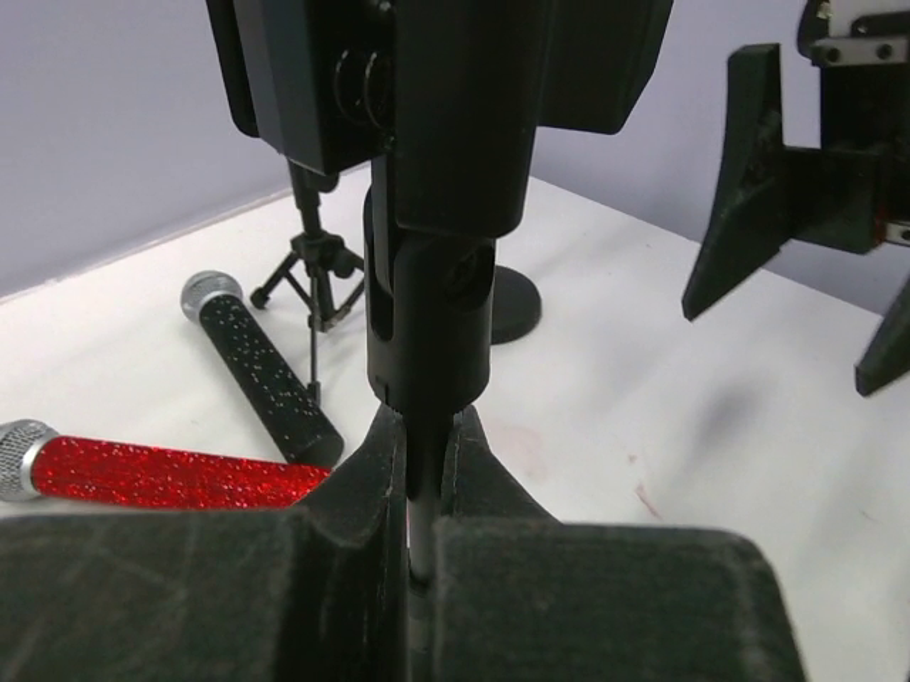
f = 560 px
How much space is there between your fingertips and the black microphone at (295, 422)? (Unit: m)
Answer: 0.25 metres.
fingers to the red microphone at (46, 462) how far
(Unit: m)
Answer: 0.32 metres.
